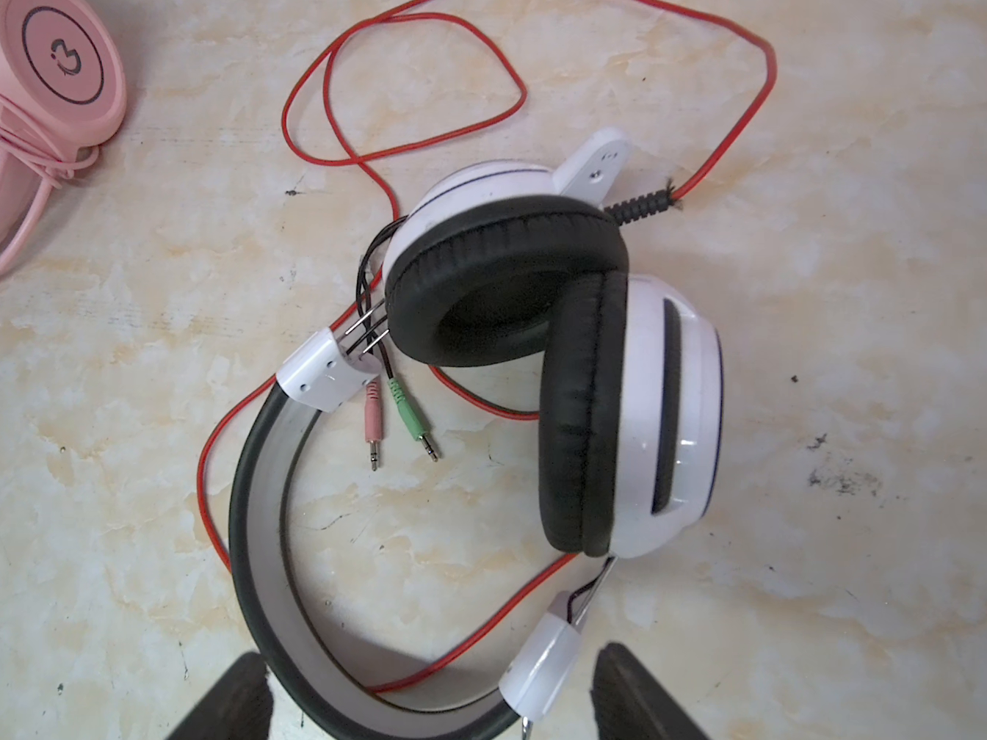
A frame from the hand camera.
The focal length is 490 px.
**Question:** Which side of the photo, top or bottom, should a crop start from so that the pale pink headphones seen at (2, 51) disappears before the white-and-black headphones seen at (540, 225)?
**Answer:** Top.

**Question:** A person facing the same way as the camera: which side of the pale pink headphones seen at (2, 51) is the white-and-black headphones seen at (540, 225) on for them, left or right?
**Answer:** Right.

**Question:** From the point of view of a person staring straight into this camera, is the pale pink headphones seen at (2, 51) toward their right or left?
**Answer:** Right.

